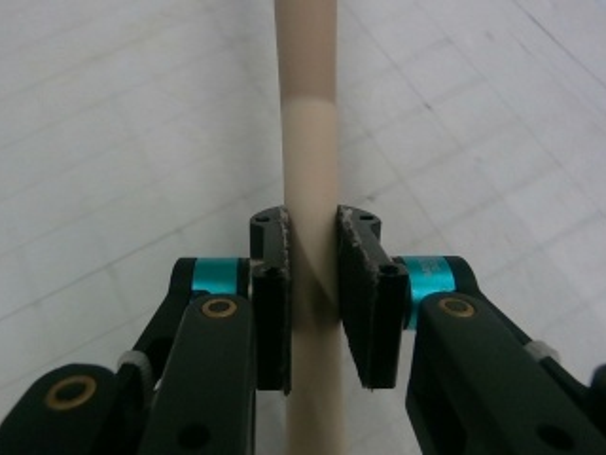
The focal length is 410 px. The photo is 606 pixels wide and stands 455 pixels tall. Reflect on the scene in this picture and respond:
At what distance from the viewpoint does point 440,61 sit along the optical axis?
0.151 meters

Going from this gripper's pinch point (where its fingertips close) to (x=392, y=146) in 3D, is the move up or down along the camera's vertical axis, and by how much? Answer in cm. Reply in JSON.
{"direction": "up", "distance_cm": 3.3}

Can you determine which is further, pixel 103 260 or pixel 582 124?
pixel 582 124

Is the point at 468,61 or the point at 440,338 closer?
the point at 440,338

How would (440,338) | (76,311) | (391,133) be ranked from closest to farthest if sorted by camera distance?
(440,338) → (76,311) → (391,133)

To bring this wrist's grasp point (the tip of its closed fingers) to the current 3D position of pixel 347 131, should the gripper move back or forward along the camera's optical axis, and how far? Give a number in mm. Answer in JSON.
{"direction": "forward", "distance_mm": 28}

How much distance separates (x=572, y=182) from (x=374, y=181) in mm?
63

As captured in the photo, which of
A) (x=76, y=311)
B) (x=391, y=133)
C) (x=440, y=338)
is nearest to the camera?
(x=440, y=338)

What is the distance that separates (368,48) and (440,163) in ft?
0.169

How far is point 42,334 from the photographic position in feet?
0.381

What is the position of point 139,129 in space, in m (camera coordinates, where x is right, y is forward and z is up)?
(-0.057, 0.139, 0.034)

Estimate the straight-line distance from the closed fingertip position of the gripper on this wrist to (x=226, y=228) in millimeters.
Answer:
29

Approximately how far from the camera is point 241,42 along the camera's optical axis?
152 mm

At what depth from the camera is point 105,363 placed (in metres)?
0.114

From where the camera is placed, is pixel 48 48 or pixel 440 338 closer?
pixel 440 338

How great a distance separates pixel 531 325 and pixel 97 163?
0.144 metres

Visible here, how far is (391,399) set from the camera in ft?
0.375

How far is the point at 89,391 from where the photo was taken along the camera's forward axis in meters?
0.052

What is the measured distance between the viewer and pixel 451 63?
0.151 m

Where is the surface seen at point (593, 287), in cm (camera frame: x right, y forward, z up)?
(8.4, 12.7, -1.7)

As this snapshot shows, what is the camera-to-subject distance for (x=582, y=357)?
120 mm

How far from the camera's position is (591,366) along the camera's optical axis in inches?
4.70

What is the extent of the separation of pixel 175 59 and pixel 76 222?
0.069 meters

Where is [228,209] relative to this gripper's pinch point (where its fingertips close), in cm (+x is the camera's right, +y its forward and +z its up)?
(-2.3, 1.8, 1.2)

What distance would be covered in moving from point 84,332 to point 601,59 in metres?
0.195

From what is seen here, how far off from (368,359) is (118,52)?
14.2 centimetres

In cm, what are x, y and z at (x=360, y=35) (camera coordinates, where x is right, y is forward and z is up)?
(2.1, 15.4, 7.1)
